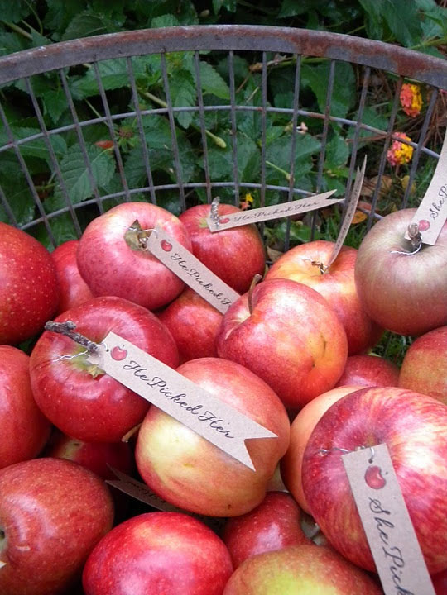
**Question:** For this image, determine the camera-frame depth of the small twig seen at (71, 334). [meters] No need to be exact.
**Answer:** about 0.45 meters

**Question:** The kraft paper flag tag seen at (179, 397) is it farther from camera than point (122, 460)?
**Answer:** no

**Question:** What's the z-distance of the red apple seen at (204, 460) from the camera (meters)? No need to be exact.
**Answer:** about 0.44 meters

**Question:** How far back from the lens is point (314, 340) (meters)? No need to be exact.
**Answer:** about 0.49 meters

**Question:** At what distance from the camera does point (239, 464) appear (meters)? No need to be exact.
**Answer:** about 0.44 meters

